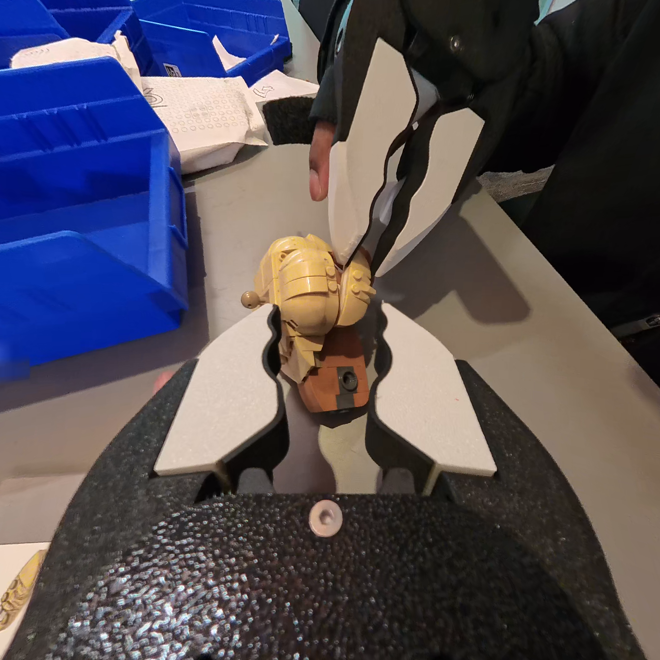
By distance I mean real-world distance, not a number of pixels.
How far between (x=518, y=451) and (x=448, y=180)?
134 mm

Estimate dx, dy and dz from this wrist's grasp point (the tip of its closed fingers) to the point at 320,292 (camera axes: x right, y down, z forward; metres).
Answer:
(-0.004, -0.008, -0.009)

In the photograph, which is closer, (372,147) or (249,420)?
(249,420)

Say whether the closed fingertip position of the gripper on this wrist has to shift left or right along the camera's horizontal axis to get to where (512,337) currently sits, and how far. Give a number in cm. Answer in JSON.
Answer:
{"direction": "right", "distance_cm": 13.4}

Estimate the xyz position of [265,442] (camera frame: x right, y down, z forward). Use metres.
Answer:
(-0.016, 0.028, 0.068)

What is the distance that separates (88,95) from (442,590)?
0.369 m

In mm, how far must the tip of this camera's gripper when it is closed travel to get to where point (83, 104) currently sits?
286

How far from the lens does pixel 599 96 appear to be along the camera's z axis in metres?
0.216

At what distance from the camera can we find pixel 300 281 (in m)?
0.135

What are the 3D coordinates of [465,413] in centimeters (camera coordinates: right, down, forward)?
(3.6, 2.2, 7.3)

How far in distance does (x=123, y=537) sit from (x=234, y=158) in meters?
0.373

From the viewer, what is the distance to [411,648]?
0.119ft

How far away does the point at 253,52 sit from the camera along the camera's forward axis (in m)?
0.619

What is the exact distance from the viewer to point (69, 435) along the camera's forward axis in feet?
0.579

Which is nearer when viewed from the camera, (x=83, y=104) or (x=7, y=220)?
(x=83, y=104)

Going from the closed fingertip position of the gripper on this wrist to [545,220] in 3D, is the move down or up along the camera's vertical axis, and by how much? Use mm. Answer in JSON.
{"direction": "up", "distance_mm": 89}

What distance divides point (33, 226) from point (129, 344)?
0.624 feet

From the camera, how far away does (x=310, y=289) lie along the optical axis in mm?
133

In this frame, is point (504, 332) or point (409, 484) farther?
point (504, 332)

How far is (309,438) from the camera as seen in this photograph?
0.564 feet

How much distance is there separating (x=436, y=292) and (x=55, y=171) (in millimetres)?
366

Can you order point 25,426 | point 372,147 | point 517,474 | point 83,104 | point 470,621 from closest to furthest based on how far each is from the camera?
1. point 470,621
2. point 517,474
3. point 372,147
4. point 25,426
5. point 83,104

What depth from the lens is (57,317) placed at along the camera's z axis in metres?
0.161

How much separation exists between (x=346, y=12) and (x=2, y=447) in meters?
0.301

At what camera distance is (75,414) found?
183 mm

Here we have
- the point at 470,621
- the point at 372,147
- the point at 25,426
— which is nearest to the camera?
the point at 470,621

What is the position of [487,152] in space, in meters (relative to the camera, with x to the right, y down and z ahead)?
(0.083, -0.093, 0.145)
